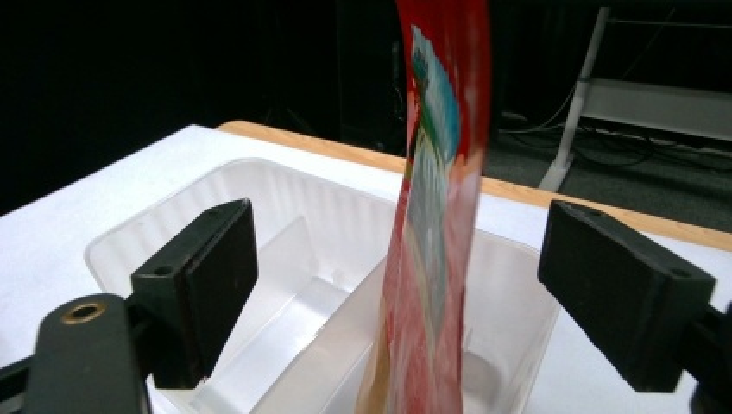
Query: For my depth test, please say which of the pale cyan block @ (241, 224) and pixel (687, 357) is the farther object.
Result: no pale cyan block visible
